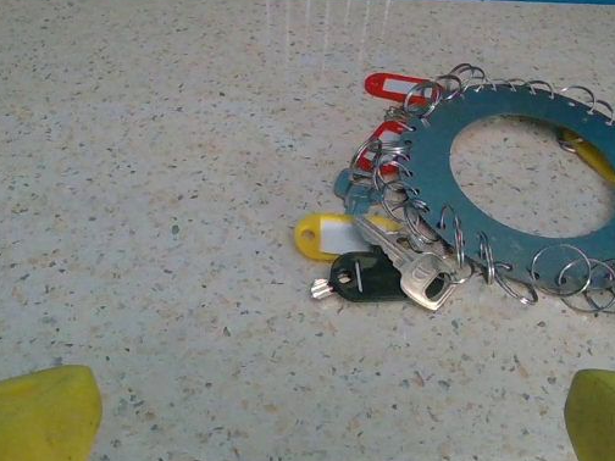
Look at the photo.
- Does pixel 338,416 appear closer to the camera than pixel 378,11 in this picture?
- yes
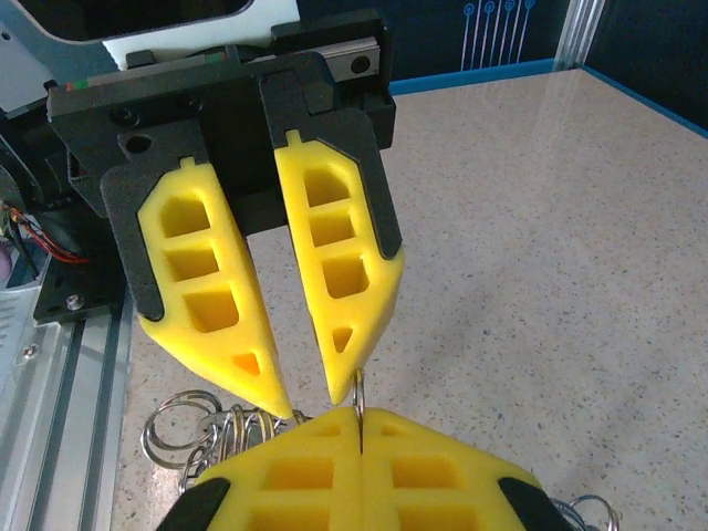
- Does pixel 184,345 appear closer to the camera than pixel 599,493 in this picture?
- yes
